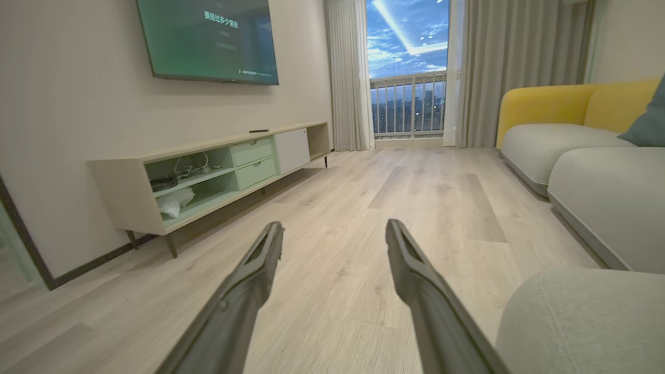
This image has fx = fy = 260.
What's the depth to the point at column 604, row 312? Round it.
12 inches.

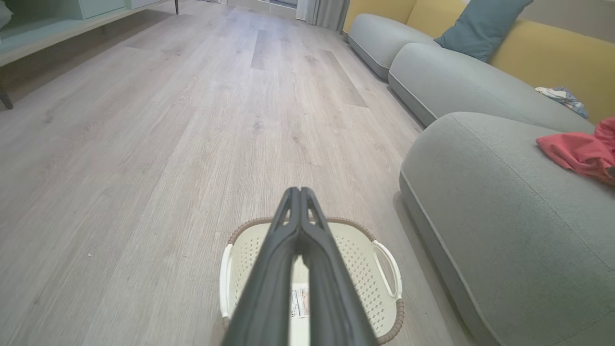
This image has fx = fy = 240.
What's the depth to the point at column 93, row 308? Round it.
16 inches.

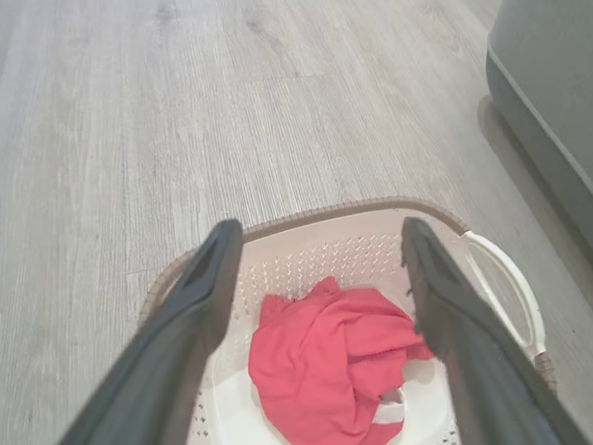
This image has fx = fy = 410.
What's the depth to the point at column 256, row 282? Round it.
16 inches.

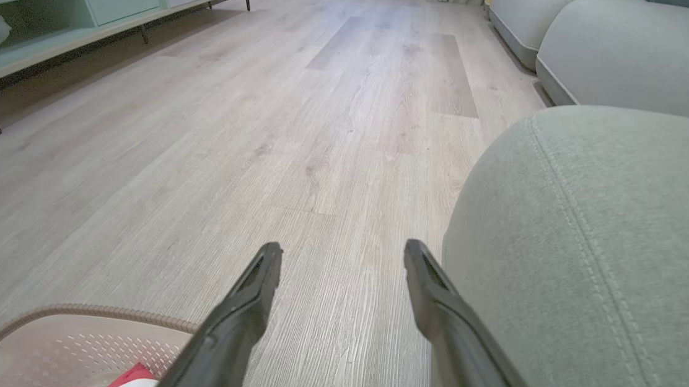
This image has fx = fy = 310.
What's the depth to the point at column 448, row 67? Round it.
60 inches.

